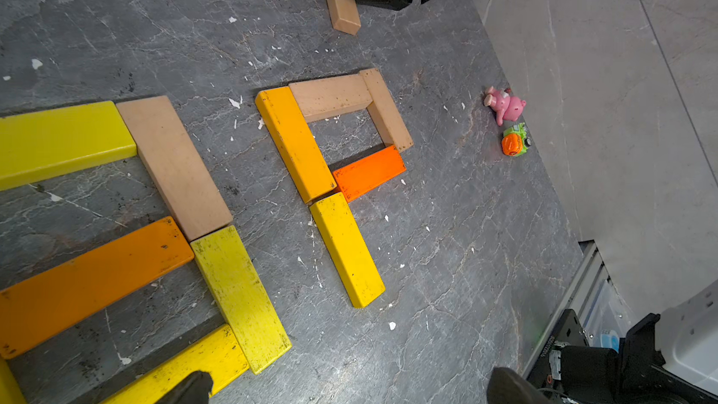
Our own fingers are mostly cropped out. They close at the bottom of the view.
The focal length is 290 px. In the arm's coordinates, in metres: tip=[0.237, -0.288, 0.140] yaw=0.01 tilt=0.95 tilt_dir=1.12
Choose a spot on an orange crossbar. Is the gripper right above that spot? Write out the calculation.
Orange crossbar: pixel (25, 314)
Where the gripper would land: (259, 367)
Gap right in the image ≈ -0.113 m
Gap up in the image ≈ 0.025 m
Image right, in the arm's axes = (cos(yaw), sin(yaw)) = (cos(0.01), sin(0.01)) = (1.000, 0.010)
Image up, in the arm's axes = (-sin(yaw), cos(yaw)) = (-0.010, 1.000)
Move = gap right × image right + gap up × image up = -0.113 × (1.000, 0.010) + 0.025 × (-0.010, 1.000) = (-0.113, 0.024) m
Target = tip + move = (0.237, -0.288) + (-0.113, 0.024) = (0.124, -0.264) m
Distance to move = √((-0.113)² + 0.024²) = 0.116 m
Lined up (within 0.02 m)? 0.116 ≥ 0.02, so no
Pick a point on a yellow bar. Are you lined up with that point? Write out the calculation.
Yellow bar: pixel (222, 258)
Where the gripper would land: (259, 367)
Gap right in the image ≈ -0.031 m
Gap up in the image ≈ 0.061 m
Image right, in the arm's axes = (cos(yaw), sin(yaw)) = (cos(0.01), sin(0.01)) = (1.000, 0.010)
Image up, in the arm's axes = (-sin(yaw), cos(yaw)) = (-0.010, 1.000)
Move = gap right × image right + gap up × image up = -0.031 × (1.000, 0.010) + 0.061 × (-0.010, 1.000) = (-0.032, 0.061) m
Target = tip + move = (0.237, -0.288) + (-0.032, 0.061) = (0.205, -0.227) m
Distance to move = √((-0.032)² + 0.061²) = 0.069 m
Lined up (within 0.02 m)? 0.069 ≥ 0.02, so no
